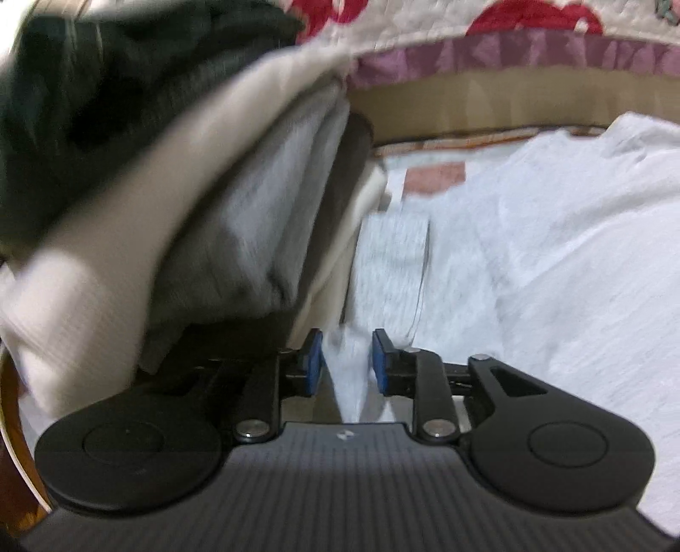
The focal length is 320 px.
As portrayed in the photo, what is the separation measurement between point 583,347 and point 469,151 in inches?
9.75

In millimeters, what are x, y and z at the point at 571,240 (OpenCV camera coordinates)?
(157, -16, 175)

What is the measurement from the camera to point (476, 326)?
6.33 inches

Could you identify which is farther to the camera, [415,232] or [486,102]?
[486,102]

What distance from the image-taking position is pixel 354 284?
0.201 metres

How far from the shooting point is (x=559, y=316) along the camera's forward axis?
0.469 feet

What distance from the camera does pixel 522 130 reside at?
0.310 metres

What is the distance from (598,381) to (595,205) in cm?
14.8

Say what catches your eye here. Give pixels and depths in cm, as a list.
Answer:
- white garment (574,254): 16.6 cm

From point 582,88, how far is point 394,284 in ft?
1.177

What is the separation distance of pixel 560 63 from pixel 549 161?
0.501ft

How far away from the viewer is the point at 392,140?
38.9 cm

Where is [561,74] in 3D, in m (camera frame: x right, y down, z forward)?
(0.263, -0.228, 0.261)

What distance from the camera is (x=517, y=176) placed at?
246mm

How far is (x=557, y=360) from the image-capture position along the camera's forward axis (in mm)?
128

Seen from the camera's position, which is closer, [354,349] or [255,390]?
[255,390]

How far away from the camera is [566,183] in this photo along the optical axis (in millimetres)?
215

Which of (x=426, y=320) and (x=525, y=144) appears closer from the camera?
(x=426, y=320)
